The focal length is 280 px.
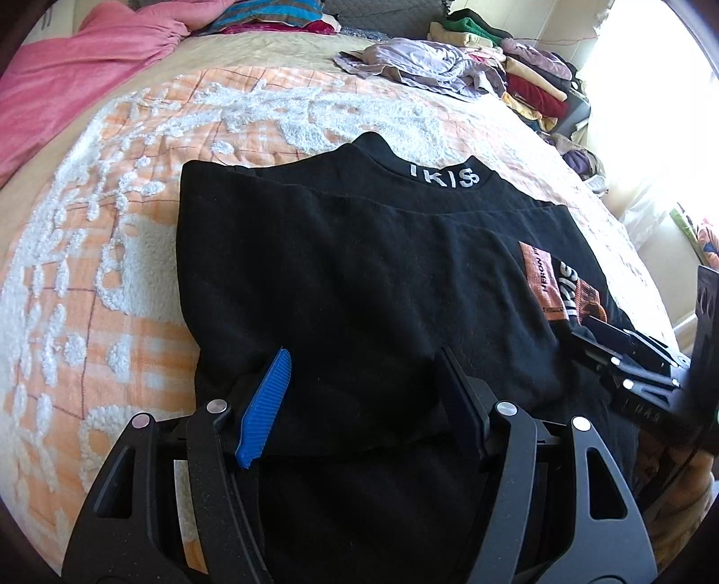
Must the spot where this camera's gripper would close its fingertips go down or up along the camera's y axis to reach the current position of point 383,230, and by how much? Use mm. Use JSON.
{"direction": "up", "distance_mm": 66}

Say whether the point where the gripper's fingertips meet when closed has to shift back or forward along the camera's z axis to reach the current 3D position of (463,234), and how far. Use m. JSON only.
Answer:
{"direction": "forward", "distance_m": 0.043}

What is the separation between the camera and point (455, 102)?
1.710 ft

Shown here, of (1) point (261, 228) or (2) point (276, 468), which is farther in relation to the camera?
(1) point (261, 228)

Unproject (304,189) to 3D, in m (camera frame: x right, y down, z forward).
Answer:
(-0.031, -0.056, 0.153)

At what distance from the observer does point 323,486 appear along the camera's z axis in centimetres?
8.6

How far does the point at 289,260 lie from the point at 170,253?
81 mm

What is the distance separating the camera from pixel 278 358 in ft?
0.321

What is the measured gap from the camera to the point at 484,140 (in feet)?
1.236

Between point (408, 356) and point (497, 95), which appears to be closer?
point (408, 356)

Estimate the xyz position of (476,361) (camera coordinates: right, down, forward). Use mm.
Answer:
(57, 37, 123)

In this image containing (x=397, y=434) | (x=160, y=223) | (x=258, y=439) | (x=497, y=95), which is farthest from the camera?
(x=497, y=95)

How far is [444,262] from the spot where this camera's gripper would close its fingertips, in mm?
72

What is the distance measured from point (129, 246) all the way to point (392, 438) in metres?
0.182

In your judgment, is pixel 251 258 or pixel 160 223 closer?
pixel 251 258

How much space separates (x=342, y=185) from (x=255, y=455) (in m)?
0.167

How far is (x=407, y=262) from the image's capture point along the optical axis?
0.143 metres

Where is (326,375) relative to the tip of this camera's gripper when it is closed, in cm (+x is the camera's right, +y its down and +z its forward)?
(-1.2, -0.1, -2.8)

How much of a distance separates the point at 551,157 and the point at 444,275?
613 mm

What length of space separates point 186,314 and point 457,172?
244mm

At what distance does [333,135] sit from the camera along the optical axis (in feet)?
0.822

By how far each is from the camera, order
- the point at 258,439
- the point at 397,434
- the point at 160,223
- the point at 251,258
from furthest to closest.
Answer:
the point at 160,223 → the point at 251,258 → the point at 397,434 → the point at 258,439

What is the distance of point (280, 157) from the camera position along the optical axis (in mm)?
212

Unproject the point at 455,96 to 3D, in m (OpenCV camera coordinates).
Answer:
(0.244, -0.480, 0.550)

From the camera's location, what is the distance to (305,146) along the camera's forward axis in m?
0.230

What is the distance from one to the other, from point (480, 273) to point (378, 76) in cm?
55.3

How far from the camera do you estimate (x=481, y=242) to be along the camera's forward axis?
0.568 ft
